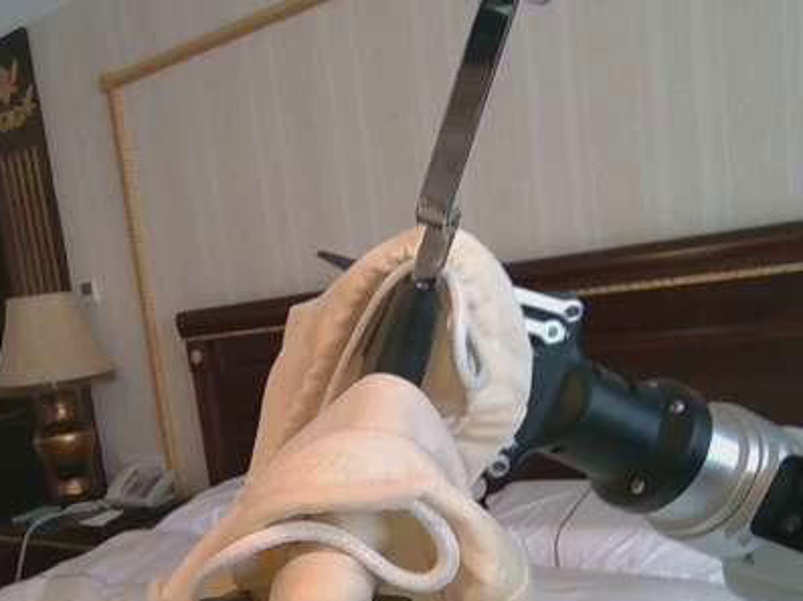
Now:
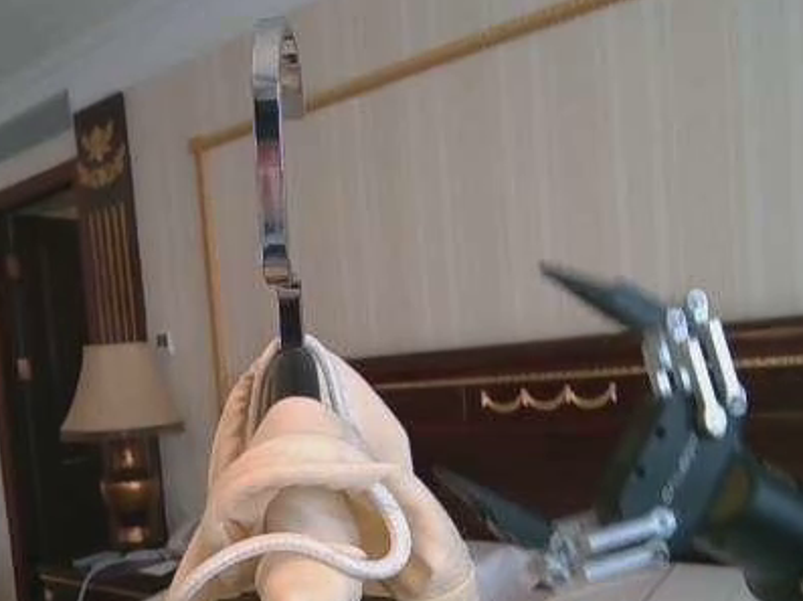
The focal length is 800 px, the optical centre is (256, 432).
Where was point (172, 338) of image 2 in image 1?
[97, 287]
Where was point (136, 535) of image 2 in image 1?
[75, 487]
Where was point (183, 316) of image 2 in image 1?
[105, 263]
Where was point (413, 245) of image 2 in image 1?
[333, 180]
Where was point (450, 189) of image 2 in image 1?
[367, 121]
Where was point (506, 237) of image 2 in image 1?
[425, 168]
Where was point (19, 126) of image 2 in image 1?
out of view
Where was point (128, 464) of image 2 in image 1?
[61, 417]
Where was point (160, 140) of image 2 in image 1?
[69, 79]
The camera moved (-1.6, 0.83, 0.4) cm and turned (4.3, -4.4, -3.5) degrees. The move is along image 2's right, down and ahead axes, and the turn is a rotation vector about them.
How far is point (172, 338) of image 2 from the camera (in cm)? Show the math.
Same point in image 1: (97, 287)
Lens distortion: small
With the camera's turn undone = (97, 287) rotated by (-4.3, 4.4, 3.5) degrees = (168, 342)
Parallax in x = 168 - 172 = -4 px, too small to triangulate
Estimated depth: about 293.0 cm
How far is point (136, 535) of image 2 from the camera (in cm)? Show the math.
Same point in image 1: (75, 487)
Lens distortion: small
With the camera's turn undone = (75, 487) rotated by (-4.3, 4.4, 3.5) degrees = (133, 537)
Parallax in x = 133 - 136 = -3 px, too small to triangulate
Estimated depth: about 281.7 cm
